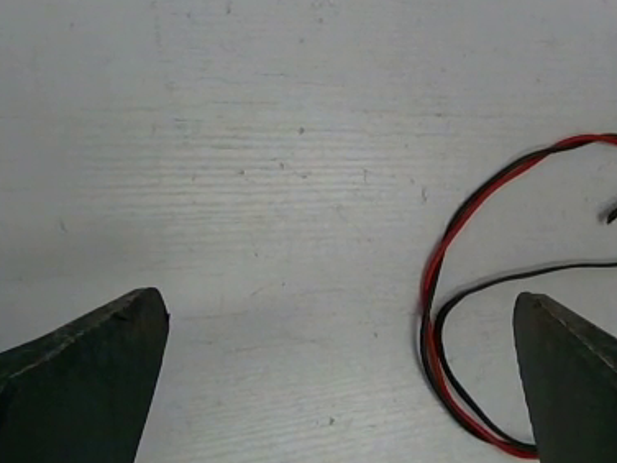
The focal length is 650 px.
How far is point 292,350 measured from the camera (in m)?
0.30

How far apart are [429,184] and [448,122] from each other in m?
0.03

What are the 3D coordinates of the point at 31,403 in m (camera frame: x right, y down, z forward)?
(-0.040, 0.025, 0.097)

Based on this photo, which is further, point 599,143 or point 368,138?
point 599,143

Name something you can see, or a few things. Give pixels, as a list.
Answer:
- cables [594, 140]

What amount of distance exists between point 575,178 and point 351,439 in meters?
0.18

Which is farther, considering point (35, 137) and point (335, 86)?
point (335, 86)

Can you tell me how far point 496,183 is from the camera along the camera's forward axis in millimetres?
329

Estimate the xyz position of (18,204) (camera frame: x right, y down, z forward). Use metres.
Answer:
(-0.118, -0.011, 0.273)

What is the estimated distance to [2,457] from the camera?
0.294 ft

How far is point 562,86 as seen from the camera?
341 mm

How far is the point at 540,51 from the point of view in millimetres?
337

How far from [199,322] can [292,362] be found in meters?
0.05

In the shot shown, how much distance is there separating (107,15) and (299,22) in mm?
85

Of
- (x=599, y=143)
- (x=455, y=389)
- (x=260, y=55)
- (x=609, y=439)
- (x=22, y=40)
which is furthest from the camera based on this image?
(x=599, y=143)

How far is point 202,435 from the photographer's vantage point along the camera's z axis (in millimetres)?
292

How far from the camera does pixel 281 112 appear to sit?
0.989 ft

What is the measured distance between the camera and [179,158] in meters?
0.29
